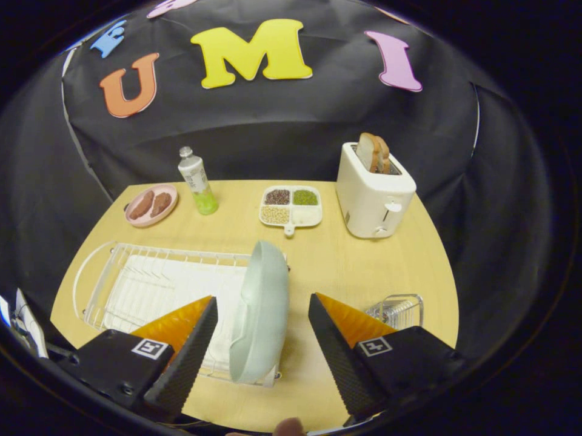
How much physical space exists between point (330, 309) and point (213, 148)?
0.67 m

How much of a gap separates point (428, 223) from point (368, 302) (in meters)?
0.36

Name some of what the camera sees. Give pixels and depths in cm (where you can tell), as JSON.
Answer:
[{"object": "light wooden table", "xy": [355, 266], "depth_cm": 38.3}, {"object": "white wire dish rack", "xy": [155, 284]}]

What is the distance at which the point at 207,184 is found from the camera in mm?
447

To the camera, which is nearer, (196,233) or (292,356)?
(292,356)

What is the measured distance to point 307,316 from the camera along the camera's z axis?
0.30 m

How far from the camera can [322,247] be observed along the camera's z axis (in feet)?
1.40

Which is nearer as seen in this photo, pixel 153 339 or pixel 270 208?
pixel 153 339

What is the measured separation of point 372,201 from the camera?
14.01 inches

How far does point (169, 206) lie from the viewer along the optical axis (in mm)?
492

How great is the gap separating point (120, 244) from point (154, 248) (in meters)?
0.11

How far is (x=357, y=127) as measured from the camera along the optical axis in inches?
21.33

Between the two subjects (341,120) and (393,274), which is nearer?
(393,274)

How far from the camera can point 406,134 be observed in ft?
1.76

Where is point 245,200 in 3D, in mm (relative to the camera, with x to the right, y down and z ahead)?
(-130, -59, 547)

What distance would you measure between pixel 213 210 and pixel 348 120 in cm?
51.8

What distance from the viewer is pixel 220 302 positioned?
1.021 feet

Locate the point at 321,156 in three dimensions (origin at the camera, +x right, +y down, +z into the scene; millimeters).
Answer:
(107, -239, 633)
